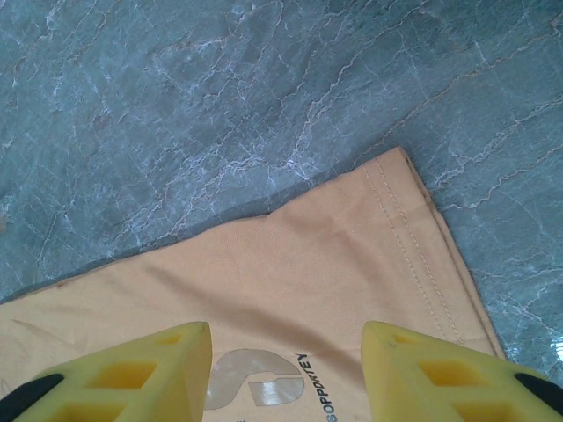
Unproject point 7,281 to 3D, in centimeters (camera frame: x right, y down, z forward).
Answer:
(-22.1, 5.9, 27.1)

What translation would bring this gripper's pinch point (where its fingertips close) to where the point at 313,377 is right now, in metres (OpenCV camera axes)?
(0.016, 0.060, 0.099)

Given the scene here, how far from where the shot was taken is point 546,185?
0.140 metres

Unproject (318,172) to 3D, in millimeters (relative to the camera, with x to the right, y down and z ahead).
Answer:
(16, -18, 172)

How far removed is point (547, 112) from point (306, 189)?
106 millimetres

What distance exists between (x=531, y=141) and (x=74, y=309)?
296 mm

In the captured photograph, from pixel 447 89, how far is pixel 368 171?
0.159ft

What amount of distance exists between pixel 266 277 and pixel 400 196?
84 mm

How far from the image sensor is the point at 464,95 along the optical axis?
0.476 feet

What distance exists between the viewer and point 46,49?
218 mm

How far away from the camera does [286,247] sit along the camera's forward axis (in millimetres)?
184

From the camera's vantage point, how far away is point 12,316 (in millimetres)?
275

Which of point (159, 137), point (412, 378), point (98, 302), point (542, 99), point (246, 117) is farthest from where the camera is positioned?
point (98, 302)

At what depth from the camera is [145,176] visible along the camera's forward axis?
0.682 ft

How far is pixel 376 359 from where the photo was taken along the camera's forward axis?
0.080 m

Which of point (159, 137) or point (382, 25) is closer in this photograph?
point (382, 25)

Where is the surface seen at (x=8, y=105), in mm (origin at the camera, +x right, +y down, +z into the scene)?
(-193, -71, 238)

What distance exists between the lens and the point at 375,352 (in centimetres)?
8.1

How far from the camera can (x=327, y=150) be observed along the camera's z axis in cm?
16.8

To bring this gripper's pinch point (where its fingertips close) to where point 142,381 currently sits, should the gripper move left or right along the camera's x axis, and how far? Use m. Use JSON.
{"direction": "left", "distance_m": 0.030}

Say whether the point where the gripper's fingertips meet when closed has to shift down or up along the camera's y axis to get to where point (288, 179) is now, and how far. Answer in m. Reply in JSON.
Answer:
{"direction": "up", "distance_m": 0.050}

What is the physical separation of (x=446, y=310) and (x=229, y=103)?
0.150 meters

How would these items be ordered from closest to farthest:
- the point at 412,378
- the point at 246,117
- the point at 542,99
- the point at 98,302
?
1. the point at 412,378
2. the point at 542,99
3. the point at 246,117
4. the point at 98,302

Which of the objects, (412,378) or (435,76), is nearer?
(412,378)

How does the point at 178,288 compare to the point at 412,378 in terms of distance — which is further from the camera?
the point at 178,288

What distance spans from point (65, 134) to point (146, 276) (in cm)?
10.8

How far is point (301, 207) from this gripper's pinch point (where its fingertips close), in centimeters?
9.2
